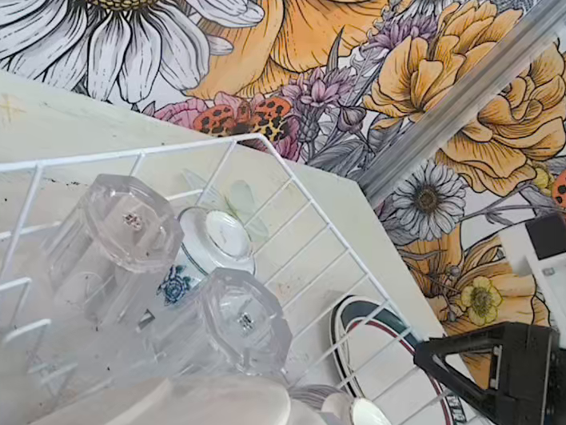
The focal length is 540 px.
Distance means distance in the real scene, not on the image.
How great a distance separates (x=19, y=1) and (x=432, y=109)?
0.63 metres

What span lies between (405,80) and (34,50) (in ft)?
1.68

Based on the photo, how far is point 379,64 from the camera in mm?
743

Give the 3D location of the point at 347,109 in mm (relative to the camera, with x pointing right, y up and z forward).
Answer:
(90, 144, 792)

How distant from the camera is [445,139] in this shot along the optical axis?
2.919 ft

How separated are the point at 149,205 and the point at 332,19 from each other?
0.41 metres

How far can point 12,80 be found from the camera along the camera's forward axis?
48.7cm

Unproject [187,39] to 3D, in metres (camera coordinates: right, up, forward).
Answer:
(-0.108, 0.179, 0.576)

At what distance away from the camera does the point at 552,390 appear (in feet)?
1.23

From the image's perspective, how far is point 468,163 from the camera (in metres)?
0.86

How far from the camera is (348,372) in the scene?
0.53 meters

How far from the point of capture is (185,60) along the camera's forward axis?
59.7 cm

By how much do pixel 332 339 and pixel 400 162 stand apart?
444 mm

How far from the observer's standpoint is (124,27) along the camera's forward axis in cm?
53.1

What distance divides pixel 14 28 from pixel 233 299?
1.118 feet

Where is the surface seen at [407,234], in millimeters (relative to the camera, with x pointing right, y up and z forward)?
(200, -31, 921)

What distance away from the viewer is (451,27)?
0.75m

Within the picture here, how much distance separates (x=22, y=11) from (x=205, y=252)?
0.28 meters
